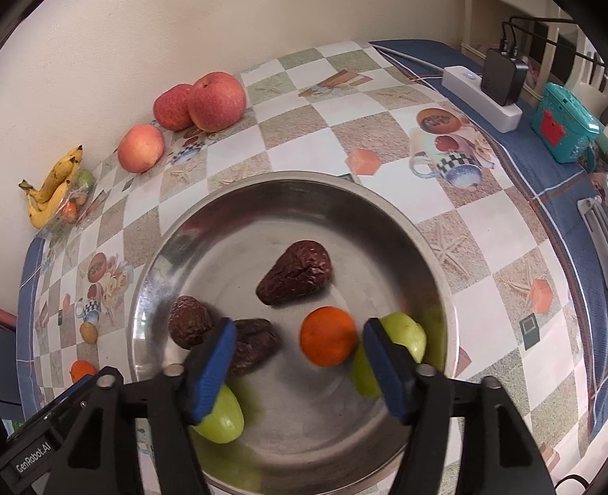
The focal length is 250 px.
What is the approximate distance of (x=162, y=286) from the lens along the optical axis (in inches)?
7.10

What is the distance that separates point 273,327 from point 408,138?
0.205 meters

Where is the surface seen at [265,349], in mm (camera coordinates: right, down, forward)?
(-24, 64, 143)

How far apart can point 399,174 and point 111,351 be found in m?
0.341

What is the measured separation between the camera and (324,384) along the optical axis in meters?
0.144

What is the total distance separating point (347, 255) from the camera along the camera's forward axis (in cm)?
17.7

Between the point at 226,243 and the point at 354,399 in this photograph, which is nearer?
the point at 354,399

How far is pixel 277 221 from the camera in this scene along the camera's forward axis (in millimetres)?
195

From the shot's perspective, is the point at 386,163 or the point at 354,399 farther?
the point at 386,163

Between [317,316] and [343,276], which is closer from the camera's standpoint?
[317,316]

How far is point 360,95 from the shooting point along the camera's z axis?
242mm

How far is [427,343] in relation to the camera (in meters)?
0.124

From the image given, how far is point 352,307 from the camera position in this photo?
0.531 feet

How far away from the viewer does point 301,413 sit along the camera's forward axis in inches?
5.45

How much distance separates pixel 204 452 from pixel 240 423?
0.161 feet

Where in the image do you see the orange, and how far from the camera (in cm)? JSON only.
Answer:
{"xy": [329, 336], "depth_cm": 12.8}

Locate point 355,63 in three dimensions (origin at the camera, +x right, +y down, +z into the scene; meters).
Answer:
(0.079, -0.277, 0.284)

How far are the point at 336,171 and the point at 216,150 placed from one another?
0.478 feet
